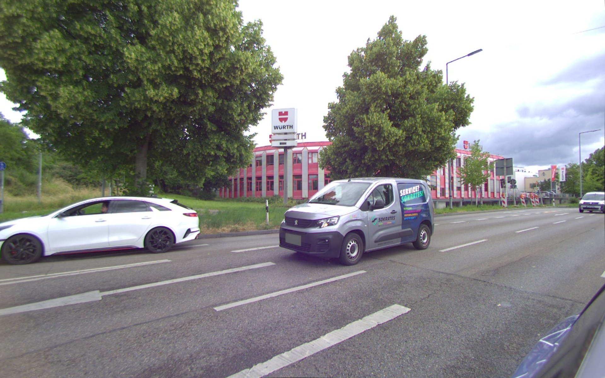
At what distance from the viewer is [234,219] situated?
43.4 ft

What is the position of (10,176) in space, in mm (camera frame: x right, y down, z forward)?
(-21003, -646, 22807)

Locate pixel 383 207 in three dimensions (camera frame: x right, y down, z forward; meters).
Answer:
(1.82, 0.45, 6.69)

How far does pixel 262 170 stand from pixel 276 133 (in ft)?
54.5

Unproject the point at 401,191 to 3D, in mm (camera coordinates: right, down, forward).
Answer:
(2450, 132, 7455)

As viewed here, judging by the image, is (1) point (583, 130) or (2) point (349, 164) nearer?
(2) point (349, 164)

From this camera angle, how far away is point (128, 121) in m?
11.9

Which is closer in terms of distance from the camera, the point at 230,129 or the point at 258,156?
the point at 230,129

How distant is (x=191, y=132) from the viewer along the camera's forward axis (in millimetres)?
11127

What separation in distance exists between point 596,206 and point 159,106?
112ft

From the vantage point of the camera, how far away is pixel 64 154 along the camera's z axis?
439 inches

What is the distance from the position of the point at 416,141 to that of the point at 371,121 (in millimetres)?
2852

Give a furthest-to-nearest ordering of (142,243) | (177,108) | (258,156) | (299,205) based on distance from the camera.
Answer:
(258,156) → (177,108) → (142,243) → (299,205)

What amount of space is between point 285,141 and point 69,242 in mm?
20991

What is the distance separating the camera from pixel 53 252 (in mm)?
6854

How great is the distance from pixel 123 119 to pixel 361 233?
9.14m

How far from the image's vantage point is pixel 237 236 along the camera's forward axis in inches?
427

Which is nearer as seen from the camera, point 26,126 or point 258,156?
point 26,126

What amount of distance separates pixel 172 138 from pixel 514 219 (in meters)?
16.9

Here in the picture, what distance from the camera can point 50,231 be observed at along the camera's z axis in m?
6.82

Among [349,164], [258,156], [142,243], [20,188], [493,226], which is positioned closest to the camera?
[142,243]

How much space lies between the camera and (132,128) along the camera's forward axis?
11190 millimetres

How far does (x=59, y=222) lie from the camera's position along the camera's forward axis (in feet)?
22.7
